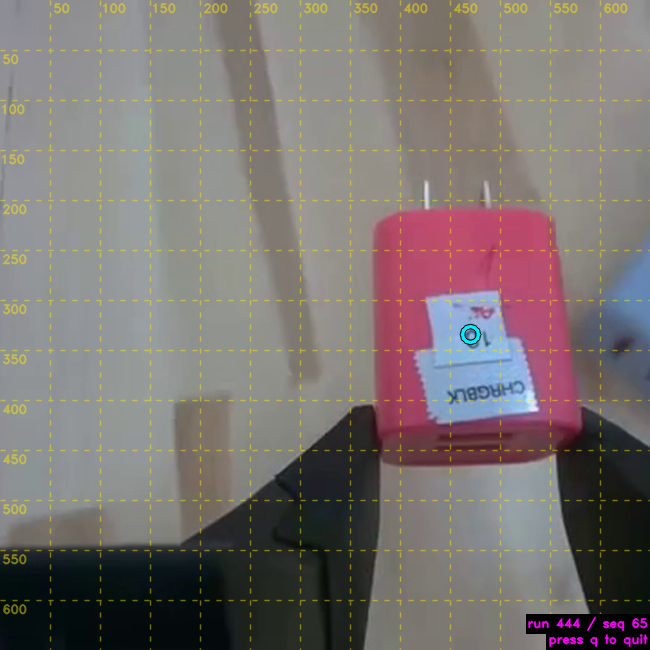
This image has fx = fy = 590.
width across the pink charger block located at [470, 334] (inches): 1.2
